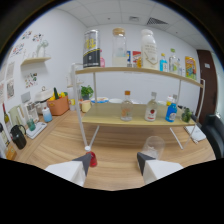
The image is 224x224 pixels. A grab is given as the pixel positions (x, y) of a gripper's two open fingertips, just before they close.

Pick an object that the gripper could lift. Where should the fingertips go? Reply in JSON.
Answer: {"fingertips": [[84, 153], [94, 154]]}

